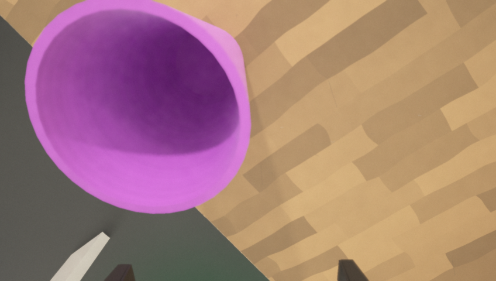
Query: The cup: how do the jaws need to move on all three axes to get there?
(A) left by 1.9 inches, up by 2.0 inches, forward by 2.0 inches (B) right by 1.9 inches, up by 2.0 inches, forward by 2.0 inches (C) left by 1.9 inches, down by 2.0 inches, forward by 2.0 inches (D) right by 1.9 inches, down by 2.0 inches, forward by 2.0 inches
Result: A
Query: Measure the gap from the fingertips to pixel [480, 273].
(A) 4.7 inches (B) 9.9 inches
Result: B
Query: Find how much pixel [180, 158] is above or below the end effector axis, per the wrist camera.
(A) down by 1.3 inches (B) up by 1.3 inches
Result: B
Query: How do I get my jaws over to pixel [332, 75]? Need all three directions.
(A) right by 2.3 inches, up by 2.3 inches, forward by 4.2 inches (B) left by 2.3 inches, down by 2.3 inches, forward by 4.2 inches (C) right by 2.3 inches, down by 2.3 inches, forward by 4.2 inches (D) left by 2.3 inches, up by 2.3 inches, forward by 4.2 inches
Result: A
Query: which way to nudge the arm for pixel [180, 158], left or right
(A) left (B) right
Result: A
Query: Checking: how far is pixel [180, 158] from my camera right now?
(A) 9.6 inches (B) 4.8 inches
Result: B
